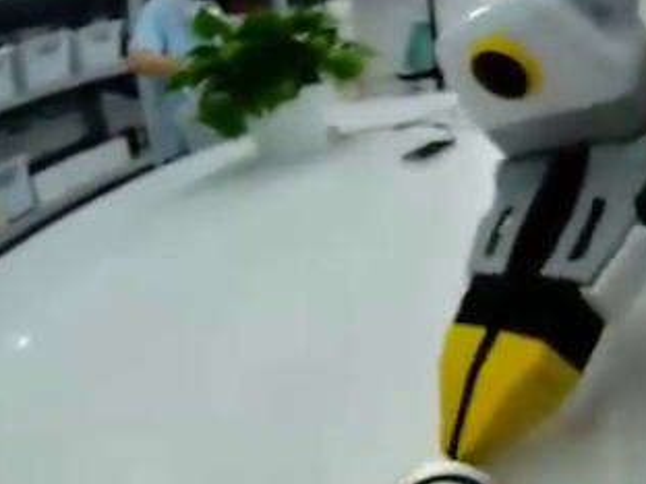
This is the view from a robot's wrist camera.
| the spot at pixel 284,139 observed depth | 77.0 cm |
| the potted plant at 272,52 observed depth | 67.5 cm |
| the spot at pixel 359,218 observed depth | 41.0 cm |
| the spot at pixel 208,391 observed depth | 21.8 cm |
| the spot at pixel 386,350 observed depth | 21.7 cm |
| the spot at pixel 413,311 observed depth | 24.4 cm |
